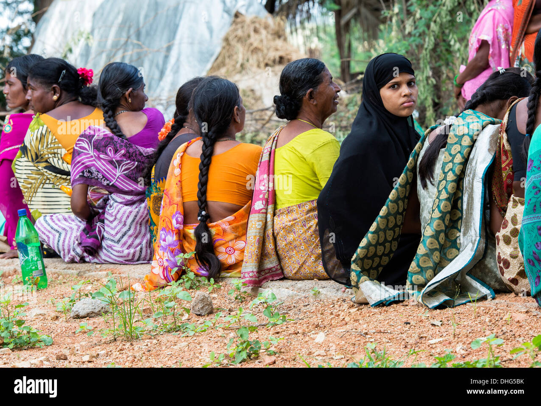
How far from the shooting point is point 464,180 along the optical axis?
2.72 m

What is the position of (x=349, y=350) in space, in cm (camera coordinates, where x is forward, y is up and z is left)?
(227, -61, -33)

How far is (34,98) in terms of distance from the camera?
189 inches

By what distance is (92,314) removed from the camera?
3345 millimetres

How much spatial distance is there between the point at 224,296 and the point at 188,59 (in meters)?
6.08

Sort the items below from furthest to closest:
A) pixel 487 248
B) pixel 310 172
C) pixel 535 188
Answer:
pixel 310 172 → pixel 487 248 → pixel 535 188

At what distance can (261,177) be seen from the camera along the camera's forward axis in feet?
11.8

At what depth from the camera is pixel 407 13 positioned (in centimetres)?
704

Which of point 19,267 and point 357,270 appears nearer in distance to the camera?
point 357,270

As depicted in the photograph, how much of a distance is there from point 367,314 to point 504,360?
87cm

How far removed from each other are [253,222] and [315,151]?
606 millimetres

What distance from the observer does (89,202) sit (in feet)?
15.0

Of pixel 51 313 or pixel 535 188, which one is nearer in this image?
pixel 535 188

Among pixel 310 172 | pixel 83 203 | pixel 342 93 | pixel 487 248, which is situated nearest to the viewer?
pixel 487 248

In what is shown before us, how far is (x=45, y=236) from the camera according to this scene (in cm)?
468

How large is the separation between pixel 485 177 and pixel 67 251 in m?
3.45

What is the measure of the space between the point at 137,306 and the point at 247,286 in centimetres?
70

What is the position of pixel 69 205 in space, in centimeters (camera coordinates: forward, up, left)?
(476, -2, 175)

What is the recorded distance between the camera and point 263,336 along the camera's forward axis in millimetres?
2594

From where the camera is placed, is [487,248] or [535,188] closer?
[535,188]

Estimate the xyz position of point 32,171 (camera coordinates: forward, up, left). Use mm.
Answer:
(4752, 273, 2063)

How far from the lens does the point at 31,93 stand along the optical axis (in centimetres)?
481
